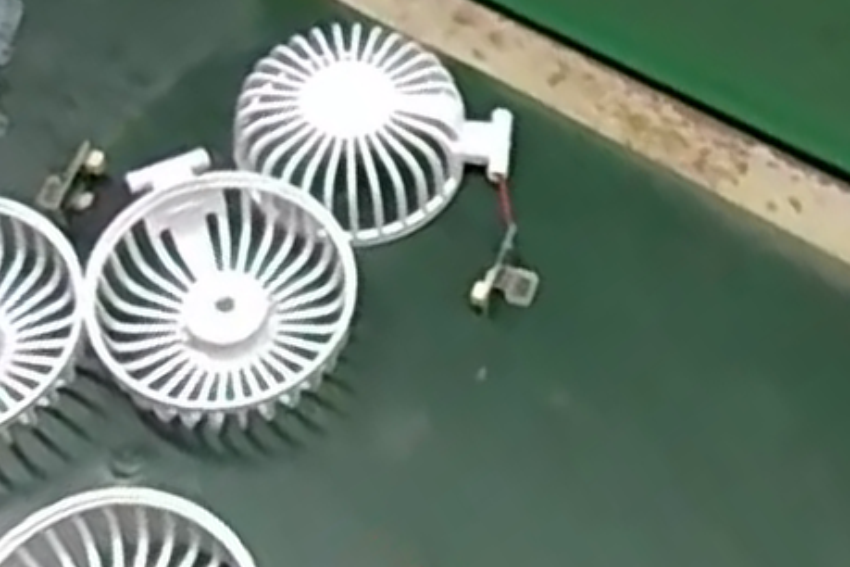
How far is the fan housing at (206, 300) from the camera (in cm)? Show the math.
Endpoints: (87, 298), (358, 298)
Actual size ≈ 9.5 cm
Size in the image = 358 − 87 = 271 px
Focal length ≈ 1320 px
Distance = focal length × actual size ÷ size in the image = 1320 × 9.5 ÷ 271 = 46.3 cm
